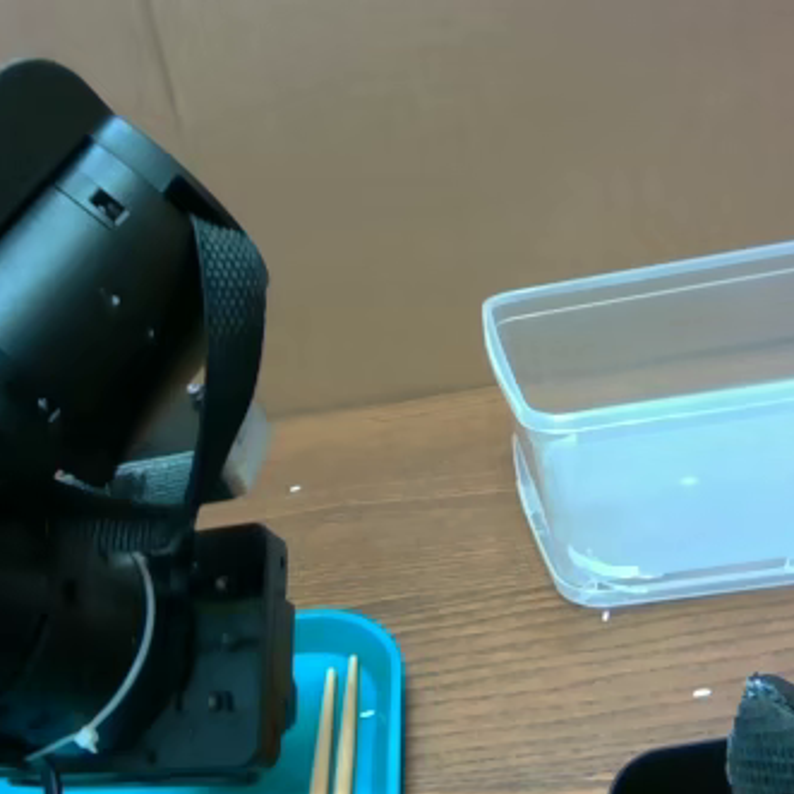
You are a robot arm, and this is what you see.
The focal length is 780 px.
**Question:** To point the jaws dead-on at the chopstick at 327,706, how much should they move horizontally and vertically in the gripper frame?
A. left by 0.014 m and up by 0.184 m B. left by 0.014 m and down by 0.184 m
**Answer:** B

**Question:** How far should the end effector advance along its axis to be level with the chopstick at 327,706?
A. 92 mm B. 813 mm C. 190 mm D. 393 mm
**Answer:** C

